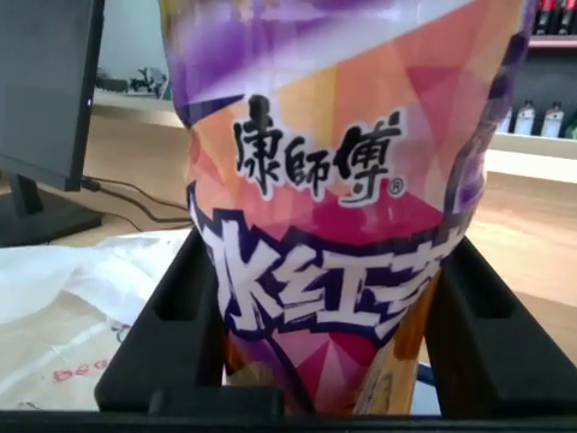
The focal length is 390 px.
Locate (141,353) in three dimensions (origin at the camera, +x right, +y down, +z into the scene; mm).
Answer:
(-27, 25, 72)

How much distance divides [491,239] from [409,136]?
1.453 feet

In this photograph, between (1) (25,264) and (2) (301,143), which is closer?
(2) (301,143)

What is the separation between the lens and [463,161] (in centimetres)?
6.7

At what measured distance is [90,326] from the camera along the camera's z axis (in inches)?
14.10

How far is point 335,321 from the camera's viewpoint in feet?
0.249

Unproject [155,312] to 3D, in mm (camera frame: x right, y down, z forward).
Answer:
(-27, 20, 82)

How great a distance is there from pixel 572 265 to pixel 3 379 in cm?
52.7

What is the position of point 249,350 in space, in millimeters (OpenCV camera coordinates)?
(-8, 28, 84)

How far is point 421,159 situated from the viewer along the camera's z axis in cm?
6.3

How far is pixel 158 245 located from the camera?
41.0 cm

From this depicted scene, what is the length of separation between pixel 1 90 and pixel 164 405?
578mm

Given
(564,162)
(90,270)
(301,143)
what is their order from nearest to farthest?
(301,143), (564,162), (90,270)

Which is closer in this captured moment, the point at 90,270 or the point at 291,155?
the point at 291,155

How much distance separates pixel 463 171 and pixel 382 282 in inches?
0.95

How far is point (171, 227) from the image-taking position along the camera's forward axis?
0.596 m

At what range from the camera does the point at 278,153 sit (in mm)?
62

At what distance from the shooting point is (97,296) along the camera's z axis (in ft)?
1.247

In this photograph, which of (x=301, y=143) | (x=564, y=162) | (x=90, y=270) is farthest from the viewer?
(x=90, y=270)

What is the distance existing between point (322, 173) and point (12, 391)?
0.332 metres

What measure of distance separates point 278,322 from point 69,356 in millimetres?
317

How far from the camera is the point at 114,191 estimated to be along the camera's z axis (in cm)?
71.3

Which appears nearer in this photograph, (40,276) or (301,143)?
(301,143)
